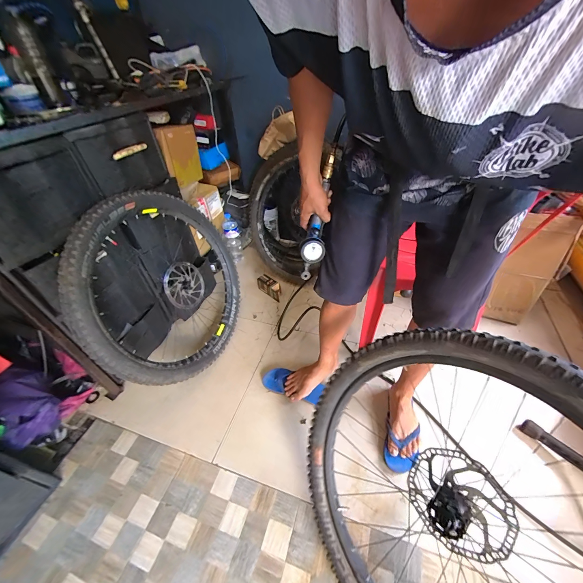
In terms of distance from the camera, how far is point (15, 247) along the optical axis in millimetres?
662

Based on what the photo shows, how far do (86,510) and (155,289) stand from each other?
2.436 ft

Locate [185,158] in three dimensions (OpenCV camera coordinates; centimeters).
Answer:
(-49.1, -61.4, 121.3)

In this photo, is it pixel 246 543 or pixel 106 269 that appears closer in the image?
pixel 246 543

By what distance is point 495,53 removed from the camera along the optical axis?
0.174 m

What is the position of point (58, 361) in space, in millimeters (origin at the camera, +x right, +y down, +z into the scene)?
(-880, 266, 995)

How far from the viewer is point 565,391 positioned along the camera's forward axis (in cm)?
40.5

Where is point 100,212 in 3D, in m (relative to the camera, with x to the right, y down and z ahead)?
(-0.558, -0.231, 0.769)

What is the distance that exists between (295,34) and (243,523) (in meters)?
1.023

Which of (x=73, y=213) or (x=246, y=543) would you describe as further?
(x=73, y=213)

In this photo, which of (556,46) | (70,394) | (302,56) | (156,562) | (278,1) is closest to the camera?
(556,46)

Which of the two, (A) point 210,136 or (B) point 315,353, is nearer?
(B) point 315,353

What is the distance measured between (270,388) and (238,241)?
946 mm

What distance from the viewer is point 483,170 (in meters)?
0.262

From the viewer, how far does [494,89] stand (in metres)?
0.187

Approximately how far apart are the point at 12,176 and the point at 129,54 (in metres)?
0.927

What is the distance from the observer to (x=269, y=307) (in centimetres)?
133.6

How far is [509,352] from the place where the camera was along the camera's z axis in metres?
0.464

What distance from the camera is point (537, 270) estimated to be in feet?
3.323

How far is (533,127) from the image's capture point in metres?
0.216

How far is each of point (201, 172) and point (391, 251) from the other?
3.833 feet

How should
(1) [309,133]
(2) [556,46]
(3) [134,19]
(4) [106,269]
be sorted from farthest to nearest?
(3) [134,19], (4) [106,269], (1) [309,133], (2) [556,46]

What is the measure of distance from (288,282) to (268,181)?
1.817ft
